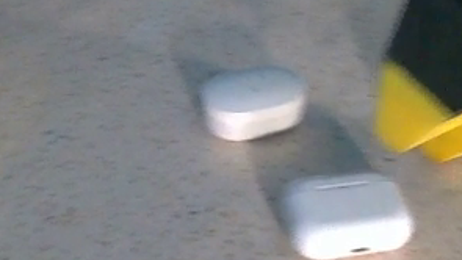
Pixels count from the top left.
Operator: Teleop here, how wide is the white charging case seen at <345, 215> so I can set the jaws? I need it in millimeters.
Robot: about 39 mm
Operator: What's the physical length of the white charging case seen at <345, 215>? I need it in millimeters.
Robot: about 57 mm
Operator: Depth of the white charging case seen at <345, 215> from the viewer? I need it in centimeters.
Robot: about 27.8 cm
